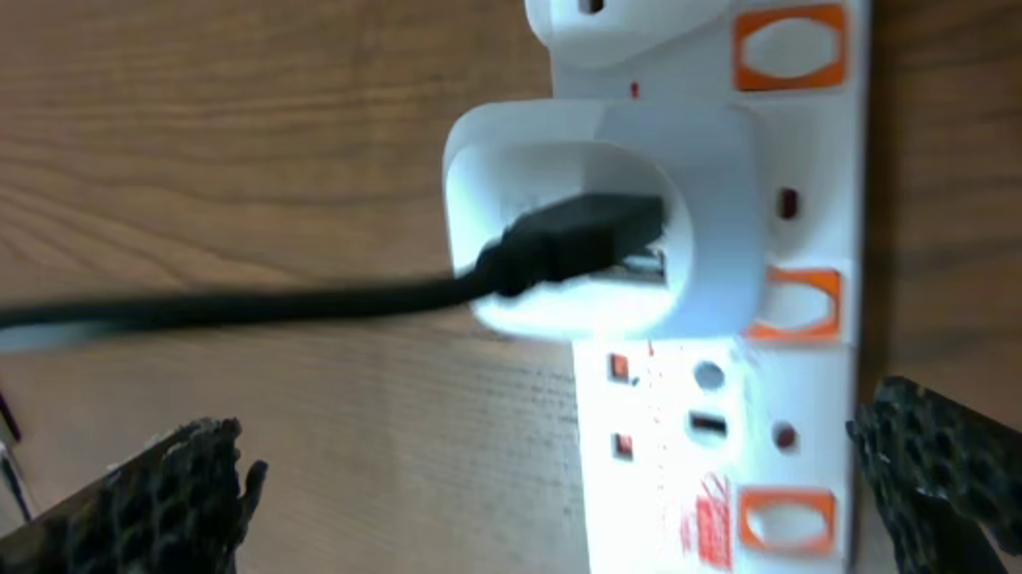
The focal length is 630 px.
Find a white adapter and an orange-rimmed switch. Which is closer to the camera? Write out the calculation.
White adapter: at (545, 150), depth ≈ 11.8 cm
Orange-rimmed switch: at (788, 516), depth ≈ 15.1 cm
Compare the depths: 11.8 < 15.1
Closer: white adapter
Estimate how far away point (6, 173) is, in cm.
36.0
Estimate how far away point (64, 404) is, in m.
0.40
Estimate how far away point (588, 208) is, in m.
0.10
